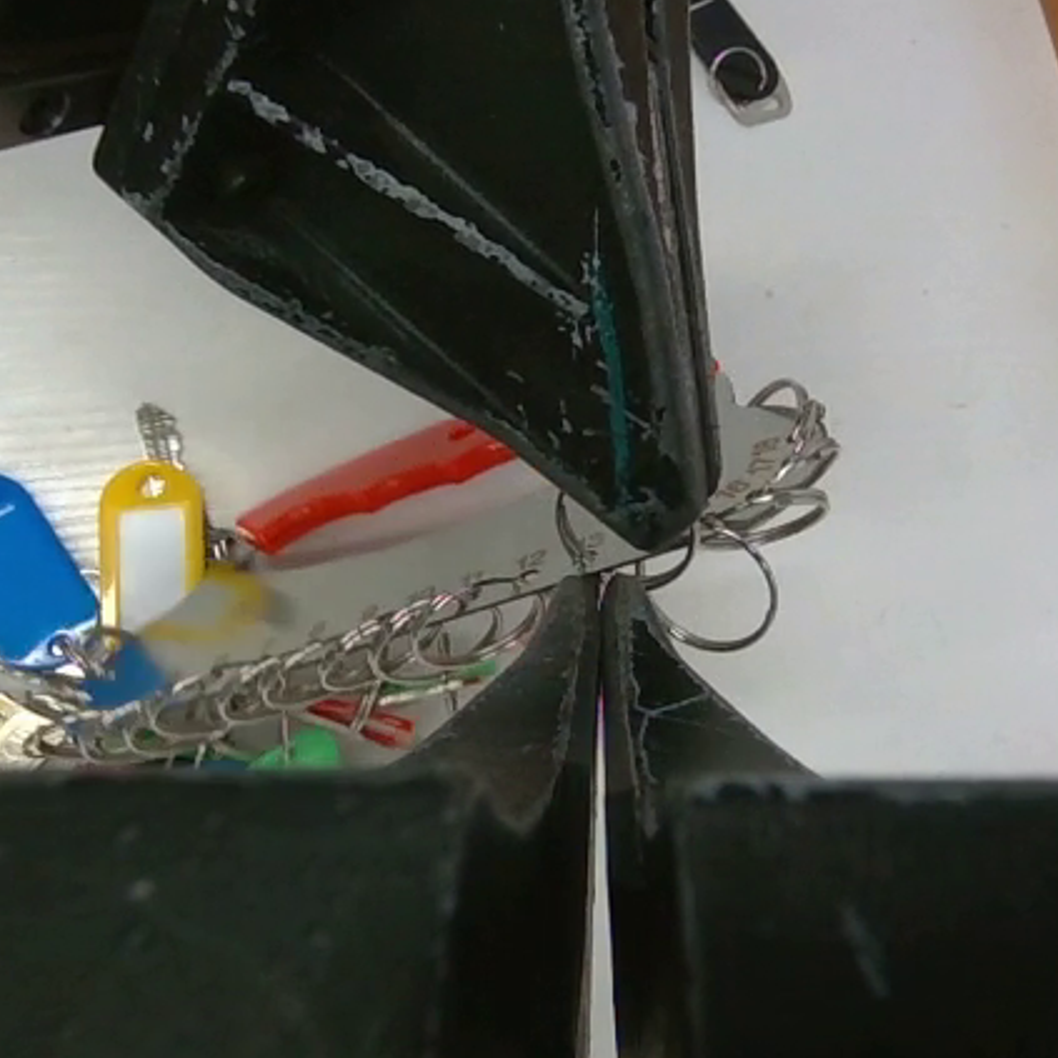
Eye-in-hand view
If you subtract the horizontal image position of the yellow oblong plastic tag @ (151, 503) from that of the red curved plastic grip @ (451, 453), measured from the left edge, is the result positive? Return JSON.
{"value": "yes"}

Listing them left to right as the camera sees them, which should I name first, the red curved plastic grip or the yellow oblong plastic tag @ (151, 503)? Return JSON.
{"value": "the yellow oblong plastic tag"}

